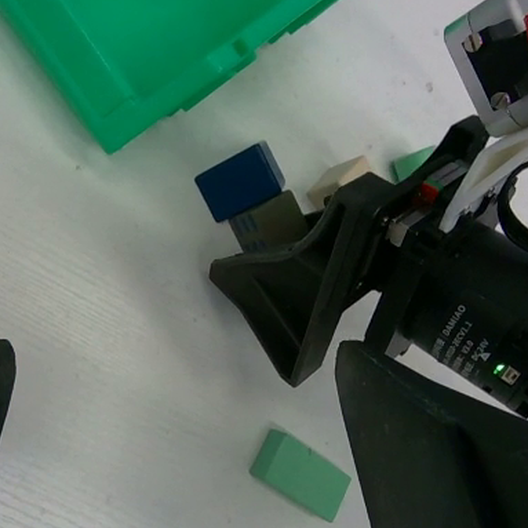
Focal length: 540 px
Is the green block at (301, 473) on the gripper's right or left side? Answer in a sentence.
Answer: Relative to the end effector, the green block at (301, 473) falls on the right.
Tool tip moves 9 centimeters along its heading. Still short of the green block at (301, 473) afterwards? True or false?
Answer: False
